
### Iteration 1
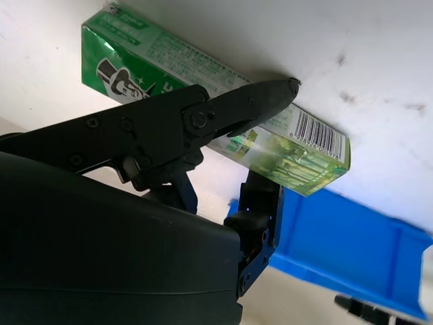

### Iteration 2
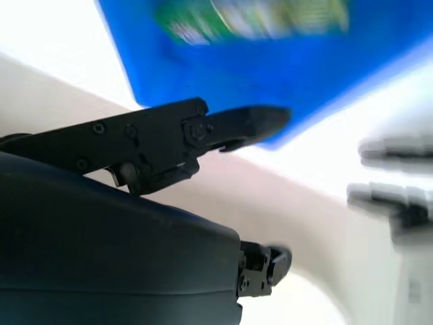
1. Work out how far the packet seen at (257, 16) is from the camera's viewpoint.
Approximately 18.1 cm.
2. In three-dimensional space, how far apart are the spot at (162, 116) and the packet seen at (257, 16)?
I'd say 13.9 cm.
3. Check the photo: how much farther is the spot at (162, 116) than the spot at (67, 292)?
It's 2.8 cm deeper.
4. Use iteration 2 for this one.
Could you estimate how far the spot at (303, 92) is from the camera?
25.9 cm.
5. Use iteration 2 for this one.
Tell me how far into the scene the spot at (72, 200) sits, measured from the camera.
The camera is 5.3 cm from the spot at (72, 200).
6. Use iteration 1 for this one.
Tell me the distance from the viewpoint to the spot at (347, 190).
Estimated at 21.9 cm.
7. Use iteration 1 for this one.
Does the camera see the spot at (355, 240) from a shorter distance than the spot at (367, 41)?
Nope
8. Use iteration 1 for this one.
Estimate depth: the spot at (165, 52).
It's roughly 12.2 cm from the lens.
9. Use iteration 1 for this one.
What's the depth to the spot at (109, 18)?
The depth is 11.9 cm.
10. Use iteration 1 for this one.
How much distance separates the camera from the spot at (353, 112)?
Roughly 14.0 cm from the viewpoint.
